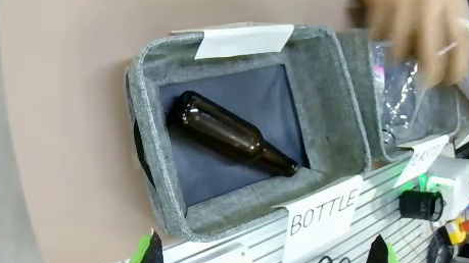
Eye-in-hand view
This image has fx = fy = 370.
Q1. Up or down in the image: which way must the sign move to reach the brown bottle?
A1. Up

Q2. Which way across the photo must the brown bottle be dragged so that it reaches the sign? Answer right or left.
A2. Right

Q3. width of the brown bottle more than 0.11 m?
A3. Nope

